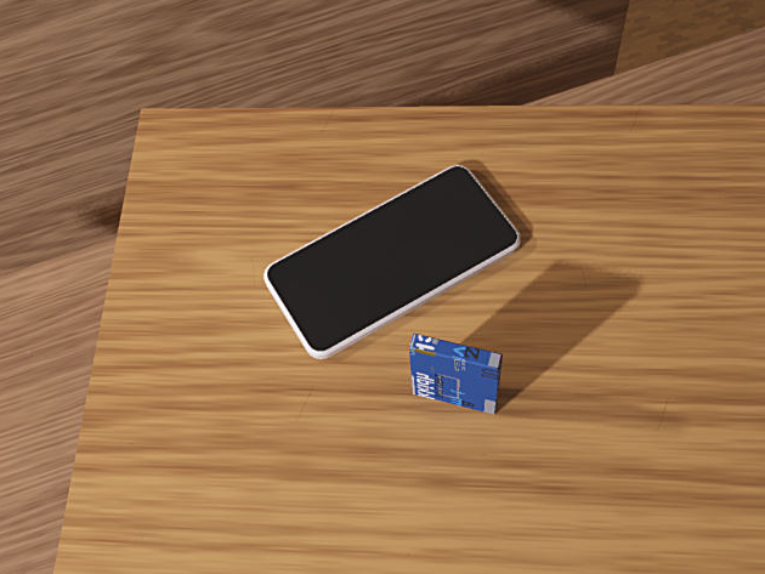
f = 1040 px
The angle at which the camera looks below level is 63 degrees.
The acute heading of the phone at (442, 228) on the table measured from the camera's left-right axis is 31 degrees.
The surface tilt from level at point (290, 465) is 0 degrees.
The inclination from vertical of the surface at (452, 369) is 0 degrees.
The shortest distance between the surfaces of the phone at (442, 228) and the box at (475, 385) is 3.9 cm.
